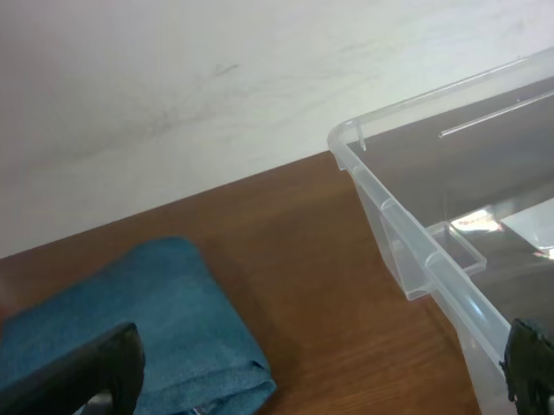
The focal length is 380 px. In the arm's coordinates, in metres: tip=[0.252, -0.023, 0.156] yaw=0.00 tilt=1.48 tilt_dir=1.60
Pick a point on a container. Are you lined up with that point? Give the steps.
Container: at (523, 171)
Where the gripper would land if lowered straight down: below the image
Error right in the image ≈ 0.162 m
Error up in the image ≈ 0.271 m
Image right, in the arm's axes = (cos(yaw), sin(yaw)) = (cos(0.00), sin(0.00)) = (1.000, 0.000)
Image up, in the arm's axes = (-sin(yaw), cos(yaw)) = (0.000, 1.000)
Move = error right · image right + error up · image up = 0.162 · (1.000, 0.000) + 0.271 · (0.000, 1.000) = (0.162, 0.271) m
New position = tip + move = (0.252, -0.023) + (0.162, 0.271) = (0.414, 0.248) m
Length of the move = √(0.162² + 0.271²) = 0.316 m
Lined up (within 0.02 m)? 0.316 ≥ 0.02, so no
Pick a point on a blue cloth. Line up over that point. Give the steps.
Blue cloth: at (154, 289)
Where the gripper would land if lowered straight down: below the image
Error right in the image ≈ -0.192 m
Error up in the image ≈ 0.181 m
Image right, in the arm's axes = (cos(yaw), sin(yaw)) = (cos(0.00), sin(0.00)) = (1.000, 0.000)
Image up, in the arm's axes = (-sin(yaw), cos(yaw)) = (0.000, 1.000)
Move = error right · image right + error up · image up = -0.192 · (1.000, 0.000) + 0.181 · (0.000, 1.000) = (-0.192, 0.181) m
New position = tip + move = (0.252, -0.023) + (-0.192, 0.181) = (0.060, 0.158) m
Length of the move = √((-0.192)² + 0.181²) = 0.264 m
Lined up before the move (within 0.02 m)? 0.264 ≥ 0.02, so no
